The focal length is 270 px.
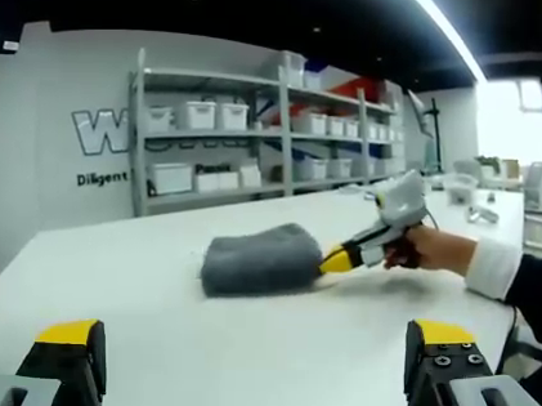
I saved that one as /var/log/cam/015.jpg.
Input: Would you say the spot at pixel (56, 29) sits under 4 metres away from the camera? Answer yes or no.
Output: Yes.
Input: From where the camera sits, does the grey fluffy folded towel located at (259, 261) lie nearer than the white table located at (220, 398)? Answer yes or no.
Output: No.
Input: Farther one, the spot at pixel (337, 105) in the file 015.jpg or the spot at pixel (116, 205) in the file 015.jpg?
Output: The spot at pixel (337, 105) in the file 015.jpg.
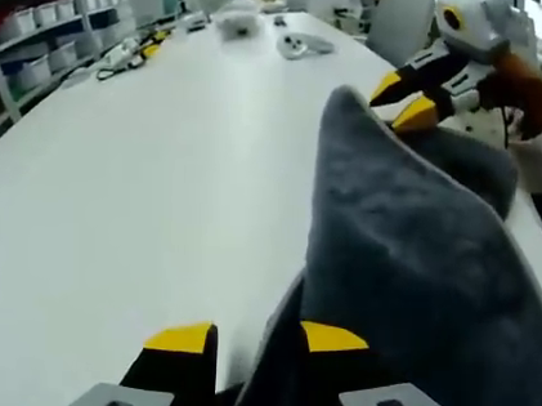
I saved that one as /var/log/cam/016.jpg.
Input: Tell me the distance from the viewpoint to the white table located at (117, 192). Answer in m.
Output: About 0.25 metres.
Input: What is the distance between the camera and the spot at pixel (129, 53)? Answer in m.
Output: About 0.67 metres.
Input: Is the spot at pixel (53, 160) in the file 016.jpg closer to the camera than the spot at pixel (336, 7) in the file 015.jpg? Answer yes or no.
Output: Yes.
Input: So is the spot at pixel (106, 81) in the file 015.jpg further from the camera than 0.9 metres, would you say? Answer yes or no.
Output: Yes.
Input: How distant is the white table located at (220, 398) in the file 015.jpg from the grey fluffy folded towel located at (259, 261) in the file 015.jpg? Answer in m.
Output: About 0.23 metres.
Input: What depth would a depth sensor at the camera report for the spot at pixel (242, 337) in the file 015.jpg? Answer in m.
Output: About 0.29 metres.
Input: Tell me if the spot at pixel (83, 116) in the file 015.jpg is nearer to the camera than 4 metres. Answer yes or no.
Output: Yes.
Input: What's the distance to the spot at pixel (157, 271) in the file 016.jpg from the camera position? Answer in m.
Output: About 0.18 metres.
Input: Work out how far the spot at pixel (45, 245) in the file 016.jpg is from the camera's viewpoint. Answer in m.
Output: About 0.20 metres.
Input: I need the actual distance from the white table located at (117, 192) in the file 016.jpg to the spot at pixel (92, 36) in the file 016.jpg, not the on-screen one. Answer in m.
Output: About 3.36 metres.
